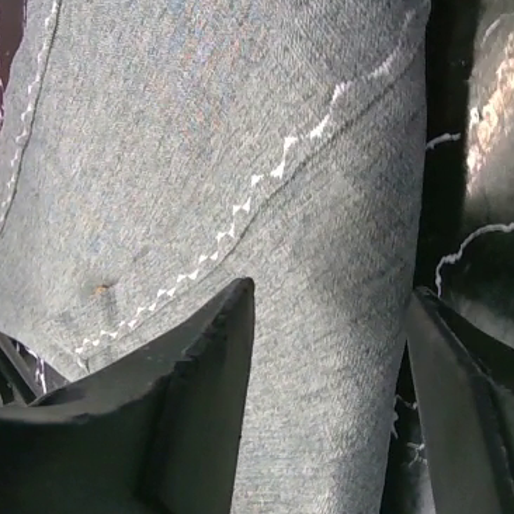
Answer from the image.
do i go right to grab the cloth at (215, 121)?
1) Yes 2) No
2
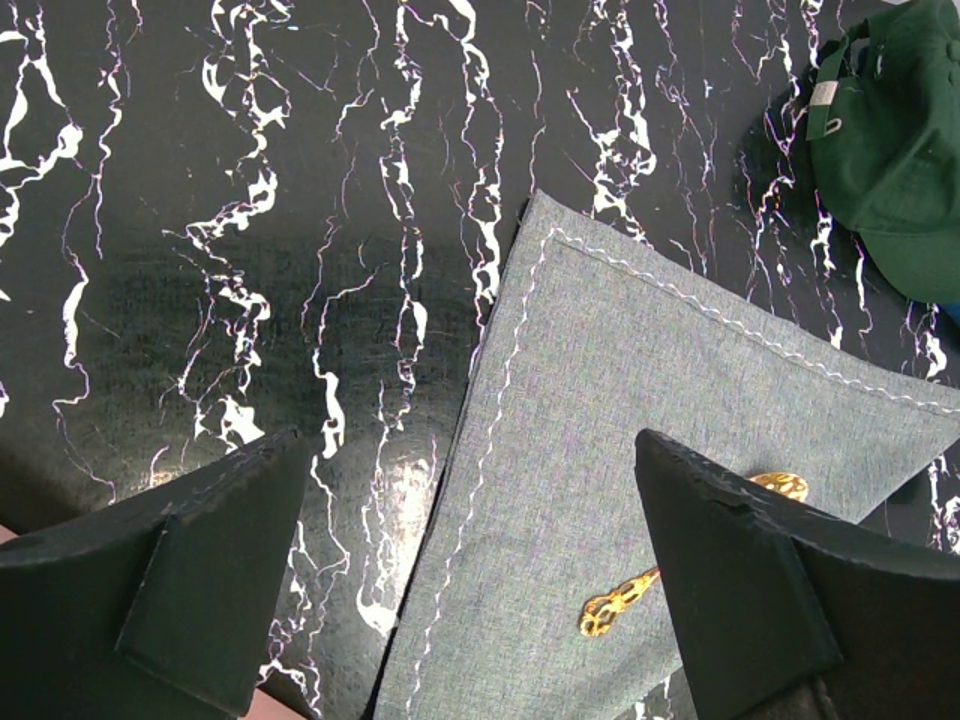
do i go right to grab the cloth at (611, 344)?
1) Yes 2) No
1
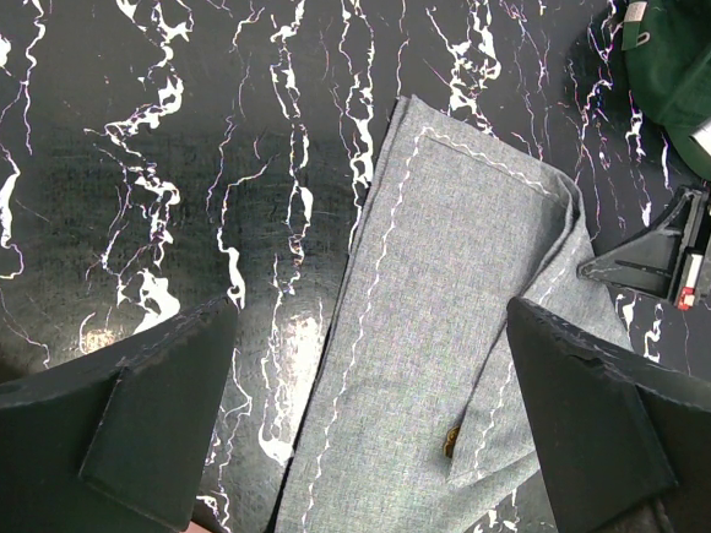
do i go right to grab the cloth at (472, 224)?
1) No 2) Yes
2
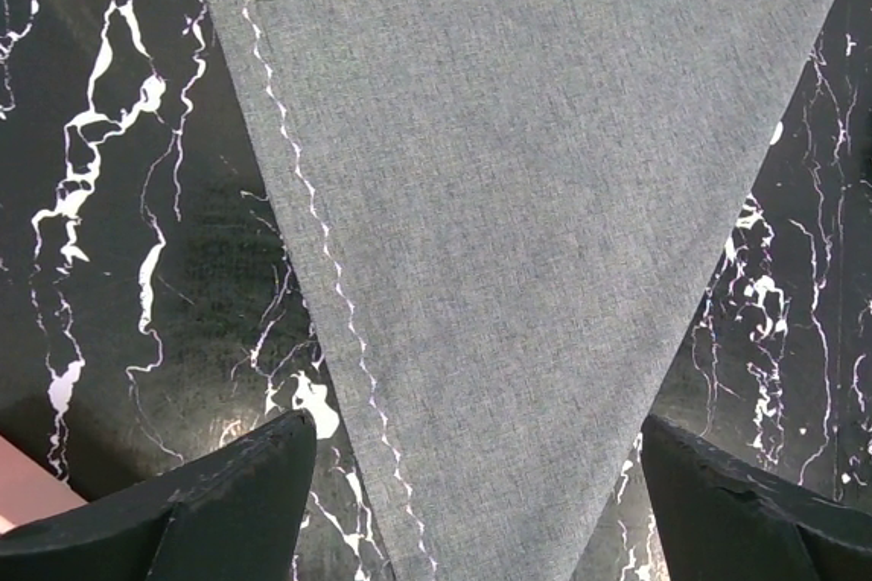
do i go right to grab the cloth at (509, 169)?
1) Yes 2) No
1
